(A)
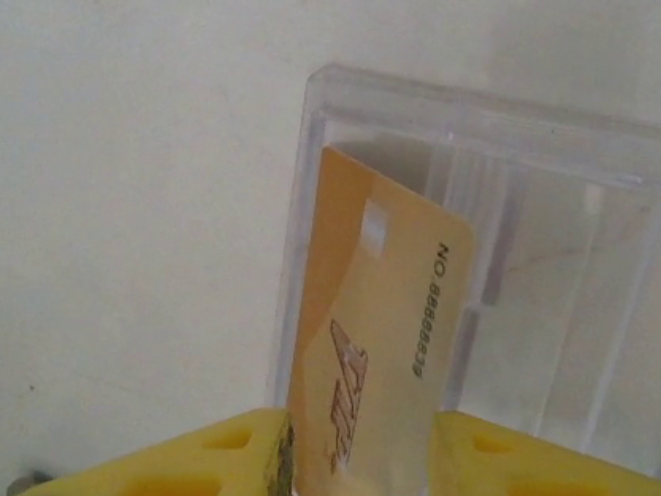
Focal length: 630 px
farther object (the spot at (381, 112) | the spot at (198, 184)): The spot at (198, 184)
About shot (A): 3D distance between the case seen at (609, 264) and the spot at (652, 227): 1.2 cm
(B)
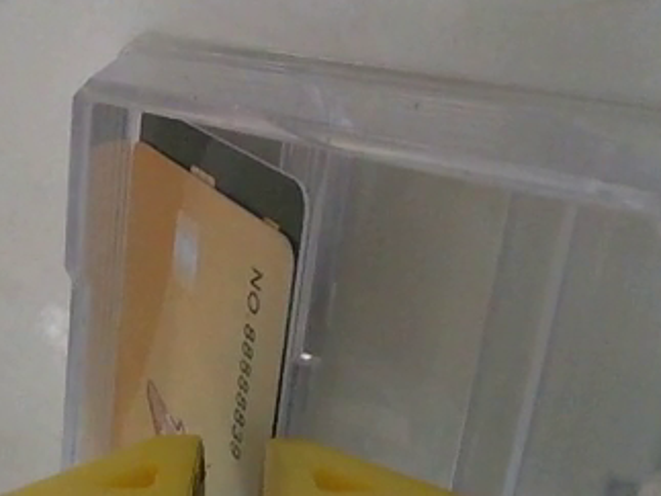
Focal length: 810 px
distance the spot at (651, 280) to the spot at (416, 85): 4.4 cm
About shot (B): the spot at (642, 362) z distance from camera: 12.7 cm
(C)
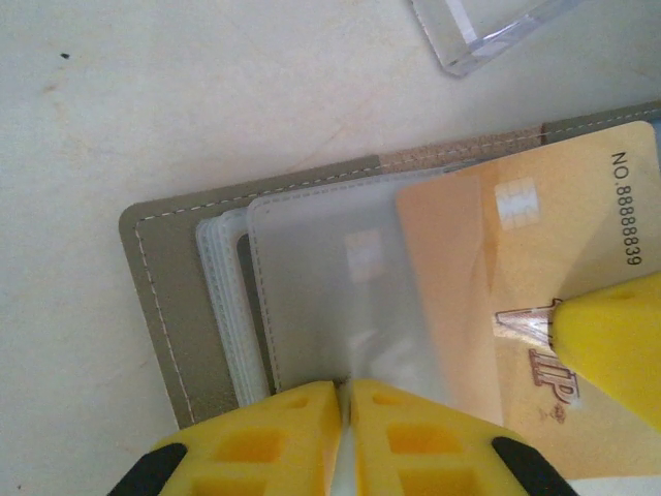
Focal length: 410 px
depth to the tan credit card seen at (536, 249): 9.5 cm
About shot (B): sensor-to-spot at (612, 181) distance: 12.1 cm
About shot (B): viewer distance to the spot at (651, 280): 12.4 cm
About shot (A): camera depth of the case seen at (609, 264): 13.3 cm
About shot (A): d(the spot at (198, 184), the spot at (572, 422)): 10.8 cm
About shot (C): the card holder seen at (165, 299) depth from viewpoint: 9.0 cm
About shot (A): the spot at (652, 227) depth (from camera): 12.8 cm
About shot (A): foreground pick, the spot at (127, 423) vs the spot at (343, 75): The spot at (343, 75)
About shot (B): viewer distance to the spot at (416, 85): 12.4 cm
